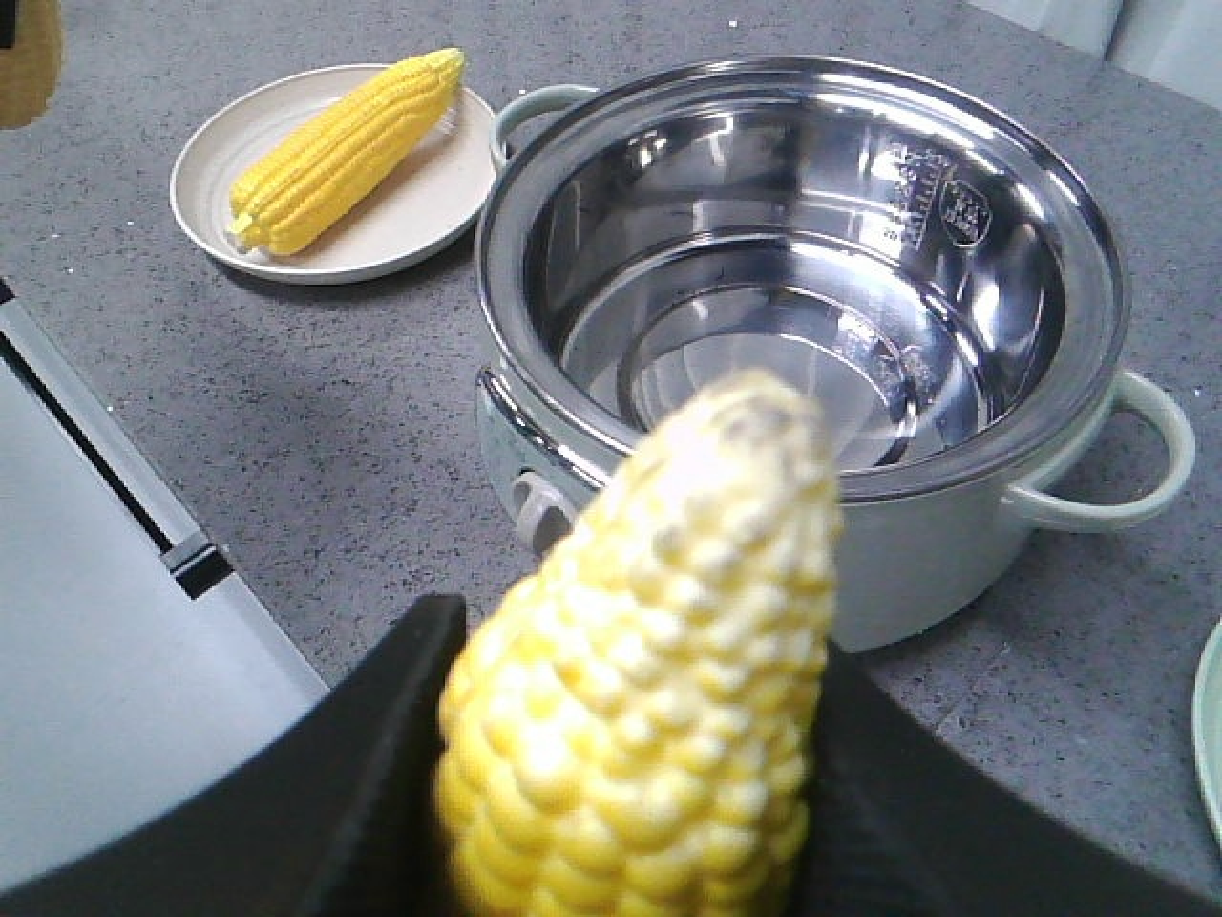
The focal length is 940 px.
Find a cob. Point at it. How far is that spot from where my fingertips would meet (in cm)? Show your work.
Where the fingertips would meet: at (610, 662), depth ~ 12.0 cm
Cob: at (337, 157), depth ~ 54.0 cm
Forward = object depth - fingertip depth = 54.0 - 12.0 = 42.0 cm
Right of the fingertips ~ -15.5 cm
Down from the fingertips ~ -18.3 cm
Distance = sqrt(forward**2 + right**2 + down**2) = sqrt(42.0**2 + (-15.5)**2 + (-18.3)**2) = 48.4 cm
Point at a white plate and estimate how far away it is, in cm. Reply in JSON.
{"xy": [430, 199], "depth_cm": 57.6}
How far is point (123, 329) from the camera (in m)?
0.530
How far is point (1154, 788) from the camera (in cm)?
36.0
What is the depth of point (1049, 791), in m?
0.361
